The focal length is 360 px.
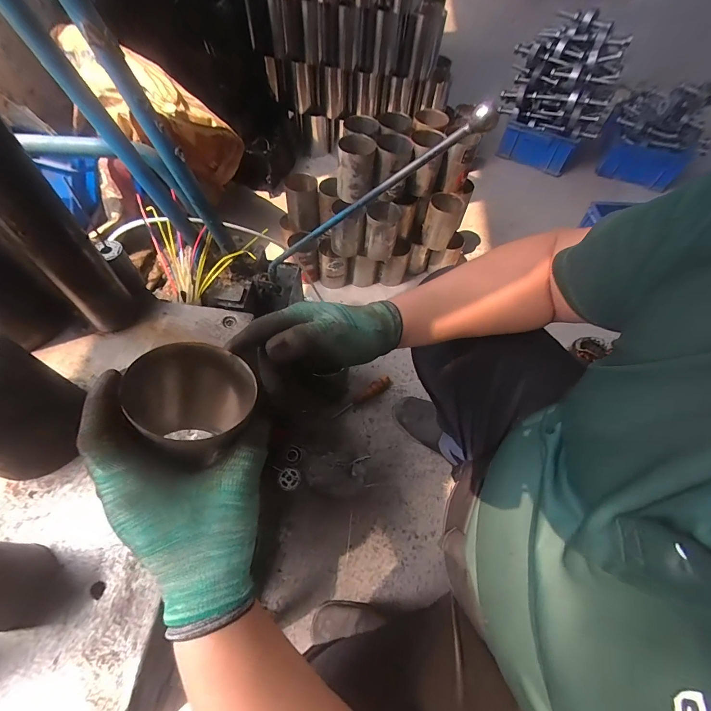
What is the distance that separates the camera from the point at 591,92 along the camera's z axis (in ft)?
4.136

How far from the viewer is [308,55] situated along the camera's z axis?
123.2cm

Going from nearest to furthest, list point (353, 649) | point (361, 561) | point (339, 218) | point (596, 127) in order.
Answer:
point (353, 649) → point (339, 218) → point (361, 561) → point (596, 127)

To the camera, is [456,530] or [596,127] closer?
[456,530]

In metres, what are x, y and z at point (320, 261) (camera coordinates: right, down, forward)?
(-0.104, -0.281, 1.065)

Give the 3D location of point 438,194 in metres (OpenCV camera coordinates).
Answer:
(0.227, -0.439, 0.972)

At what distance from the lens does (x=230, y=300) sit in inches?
24.93

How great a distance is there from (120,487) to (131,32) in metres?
1.398

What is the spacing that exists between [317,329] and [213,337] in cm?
24.1

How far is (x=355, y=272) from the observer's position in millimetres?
1085

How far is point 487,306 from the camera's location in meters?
0.403

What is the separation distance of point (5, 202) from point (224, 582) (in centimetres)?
37.8

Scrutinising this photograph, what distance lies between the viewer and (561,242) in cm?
41.2

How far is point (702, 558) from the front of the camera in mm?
178

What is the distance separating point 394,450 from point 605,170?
147.8 cm

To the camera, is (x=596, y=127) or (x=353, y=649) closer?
(x=353, y=649)

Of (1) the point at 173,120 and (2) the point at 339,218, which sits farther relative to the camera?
(1) the point at 173,120

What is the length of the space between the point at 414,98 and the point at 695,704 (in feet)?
5.416

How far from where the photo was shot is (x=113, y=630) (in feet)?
1.075

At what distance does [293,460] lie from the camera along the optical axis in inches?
32.66

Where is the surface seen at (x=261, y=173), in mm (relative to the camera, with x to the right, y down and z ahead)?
(-340, -661, 1293)

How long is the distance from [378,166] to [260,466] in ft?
2.729

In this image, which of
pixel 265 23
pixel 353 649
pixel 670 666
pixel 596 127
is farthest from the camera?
pixel 596 127
